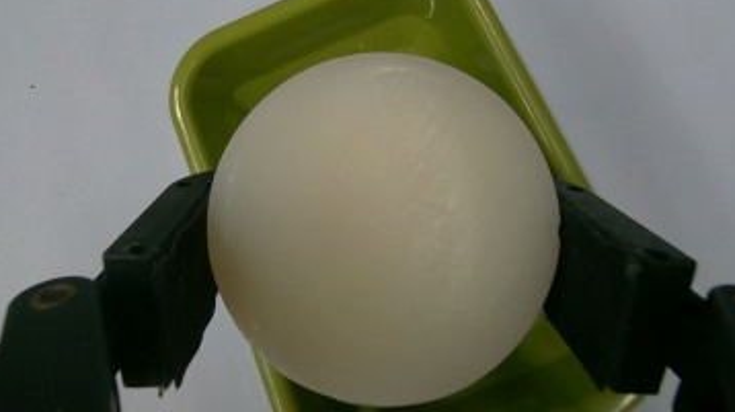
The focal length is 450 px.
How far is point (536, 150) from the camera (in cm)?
8.0
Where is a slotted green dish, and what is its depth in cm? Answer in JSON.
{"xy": [405, 5], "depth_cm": 13.3}
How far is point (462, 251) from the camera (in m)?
0.073
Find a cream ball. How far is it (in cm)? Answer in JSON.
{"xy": [384, 206], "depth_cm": 7.2}
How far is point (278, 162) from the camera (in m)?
0.075
